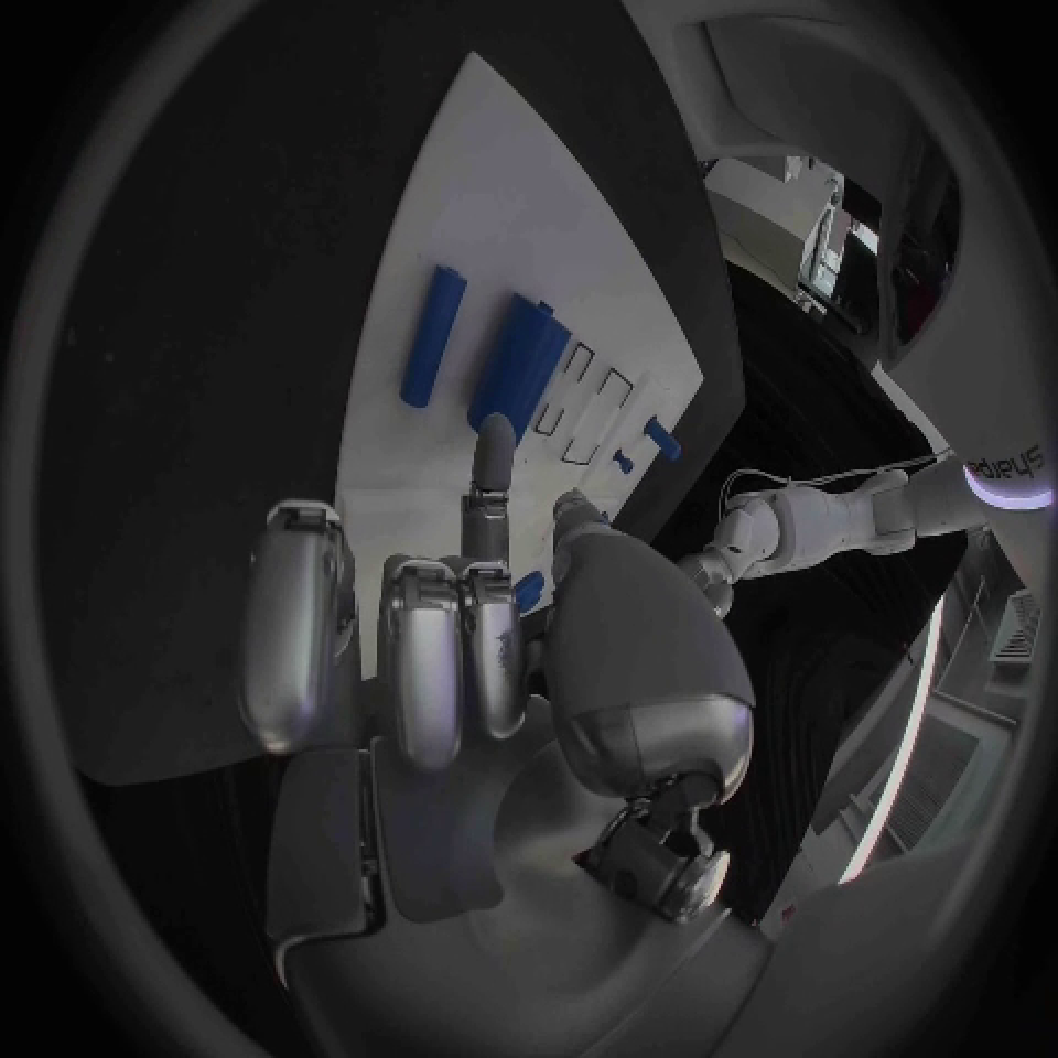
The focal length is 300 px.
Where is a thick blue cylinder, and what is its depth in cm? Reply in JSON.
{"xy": [527, 353], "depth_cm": 13.1}
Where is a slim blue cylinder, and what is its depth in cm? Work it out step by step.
Pixel: (446, 287)
Edge pixels: (409, 405), (453, 269)
Span in pixels = √((453 − 409)² + (405 − 269)²) = 143 px
Real span ≈ 5.1 cm
Distance = focal length × real span / span in pixels = 300 × 5.1 / 143 = 10.7 cm
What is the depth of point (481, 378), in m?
0.15
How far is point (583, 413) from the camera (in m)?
0.20
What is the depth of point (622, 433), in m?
0.28
